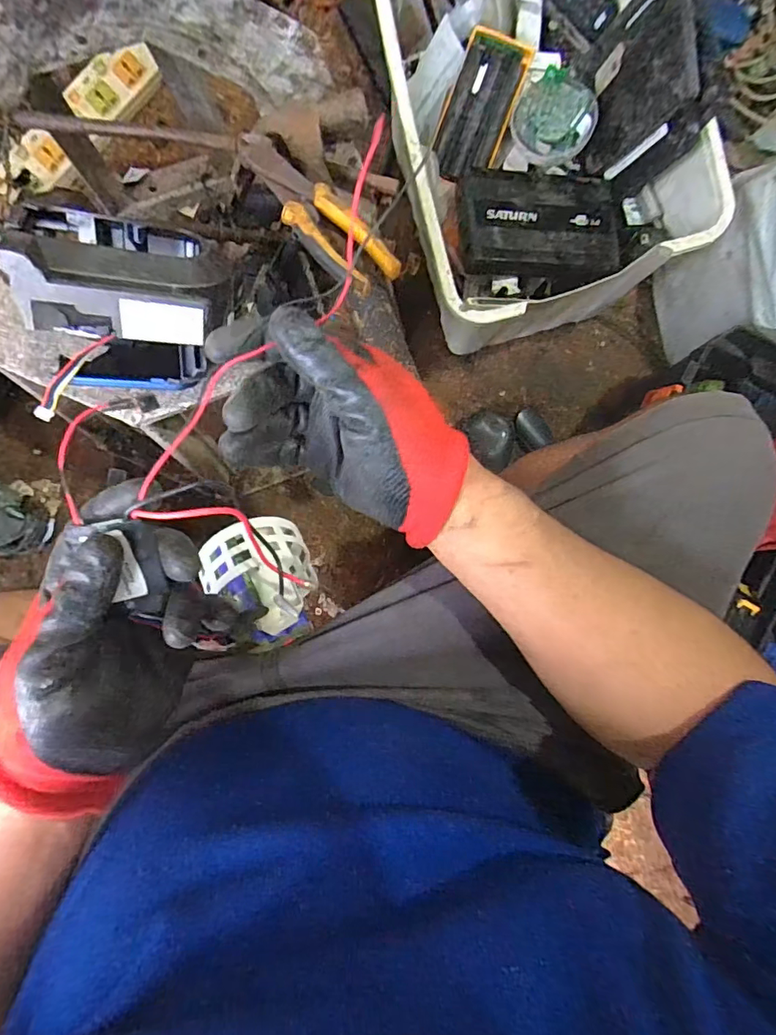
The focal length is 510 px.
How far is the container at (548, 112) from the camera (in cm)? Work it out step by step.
Opposite edges: (519, 154), (588, 85)
Physical size ≈ 11.1 cm
Size in pixels = sqrt((588 - 519)^2 + (154 - 85)^2) = 98 px
Depth = focal length * physical size / size in pixels = 510 * 11.1 / 98 = 57.8 cm
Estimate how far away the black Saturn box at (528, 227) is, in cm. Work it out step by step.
Opposite edges: (457, 220), (618, 233)
Physical size ≈ 18.5 cm
Size in pixels = sqrt((618 - 457)^2 + (233 - 220)^2) = 162 px
Depth = focal length * physical size / size in pixels = 510 * 18.5 / 162 = 58.2 cm
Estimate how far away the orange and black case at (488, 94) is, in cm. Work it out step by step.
Opposite edges: (506, 36), (452, 181)
Physical size ≈ 18.1 cm
Size in pixels = sqrt((506 - 452)^2 + (181 - 36)^2) = 155 px
Depth = focal length * physical size / size in pixels = 510 * 18.1 / 155 = 59.6 cm
